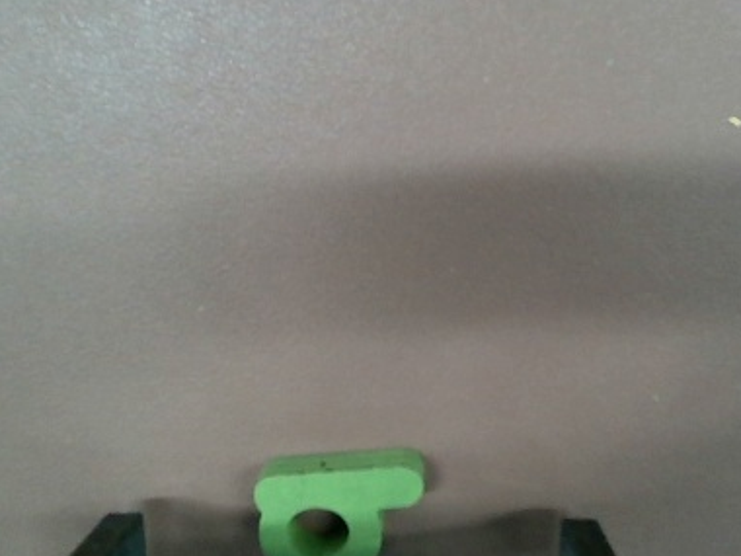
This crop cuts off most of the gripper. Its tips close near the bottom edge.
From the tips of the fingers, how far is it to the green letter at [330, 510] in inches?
0.6 inches.
